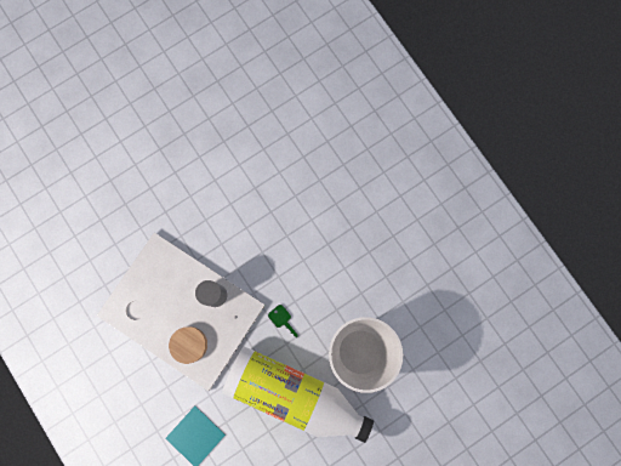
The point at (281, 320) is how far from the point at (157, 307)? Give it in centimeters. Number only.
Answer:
16.6
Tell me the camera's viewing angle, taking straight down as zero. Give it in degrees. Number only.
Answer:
9
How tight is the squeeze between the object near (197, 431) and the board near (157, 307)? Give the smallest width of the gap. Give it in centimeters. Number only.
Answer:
2.6
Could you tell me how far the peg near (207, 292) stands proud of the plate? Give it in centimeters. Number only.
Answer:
6.0
